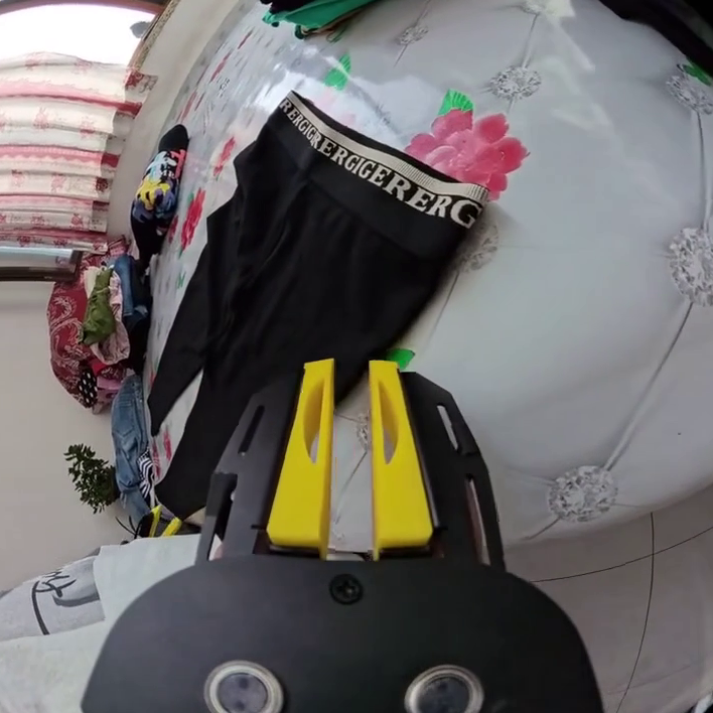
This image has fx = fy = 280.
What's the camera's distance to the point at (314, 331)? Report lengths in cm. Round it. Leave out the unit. 25
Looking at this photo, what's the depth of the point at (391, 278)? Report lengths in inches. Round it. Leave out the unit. 8
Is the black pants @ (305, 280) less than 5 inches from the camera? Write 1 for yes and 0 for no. 0
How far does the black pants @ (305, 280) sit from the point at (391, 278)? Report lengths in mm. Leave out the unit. 95
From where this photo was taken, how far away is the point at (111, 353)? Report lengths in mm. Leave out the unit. 823
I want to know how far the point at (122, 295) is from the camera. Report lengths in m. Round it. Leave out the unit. 0.77
